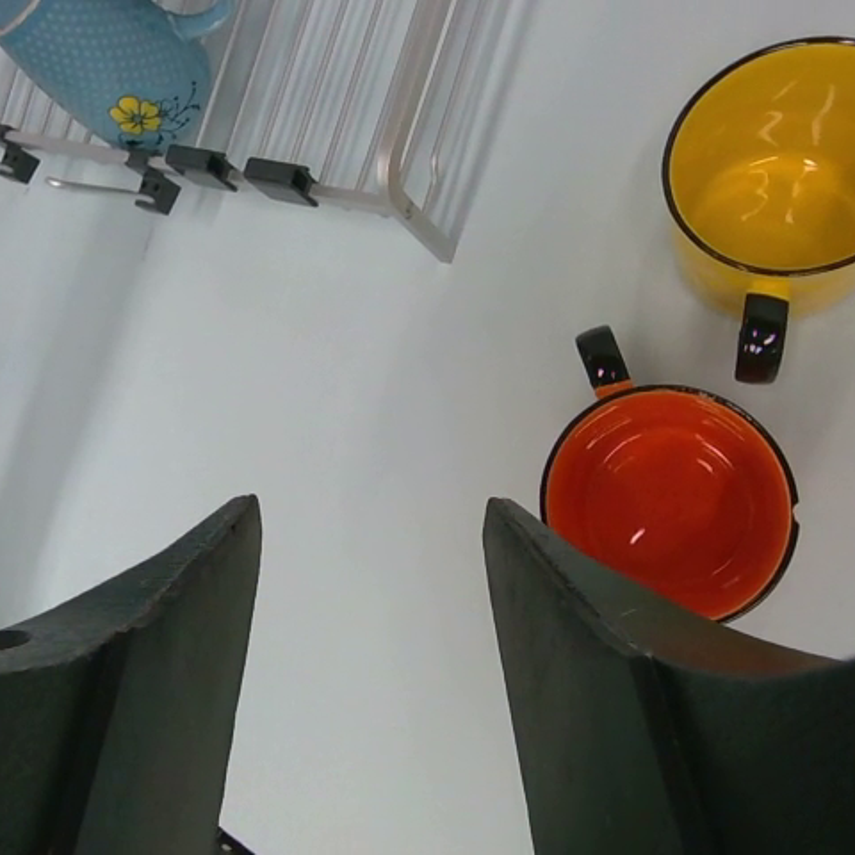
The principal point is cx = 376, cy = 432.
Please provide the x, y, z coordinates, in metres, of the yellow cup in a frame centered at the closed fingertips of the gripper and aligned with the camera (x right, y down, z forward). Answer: 0.187, -0.136, 0.151
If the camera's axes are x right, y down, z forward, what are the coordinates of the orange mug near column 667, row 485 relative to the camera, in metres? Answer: 0.132, 0.024, 0.316
